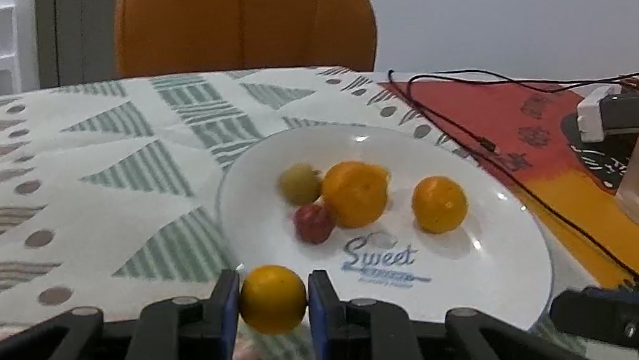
Question: If the camera panned left, would the white plate at (492, 266)'s distance from the centre of the view grow?
[a] yes
[b] no
Answer: a

Question: Pulling the white plate at (492, 266) toward the side edge of the photo it's farthest from: left or right?
[a] left
[b] right
Answer: a

